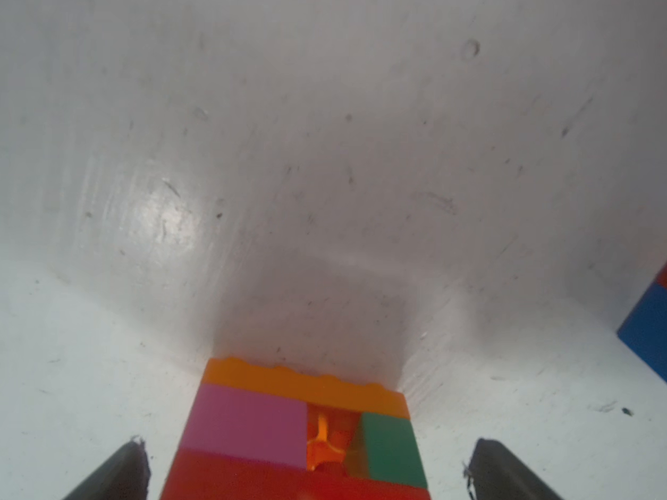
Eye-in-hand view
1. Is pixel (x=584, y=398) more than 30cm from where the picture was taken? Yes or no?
no
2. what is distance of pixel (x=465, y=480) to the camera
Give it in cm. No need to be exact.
15cm
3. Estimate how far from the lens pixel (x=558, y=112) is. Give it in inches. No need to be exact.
3in
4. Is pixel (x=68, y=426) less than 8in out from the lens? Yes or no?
yes
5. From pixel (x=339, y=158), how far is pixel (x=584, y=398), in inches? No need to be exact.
5in
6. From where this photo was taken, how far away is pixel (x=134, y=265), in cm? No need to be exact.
9cm
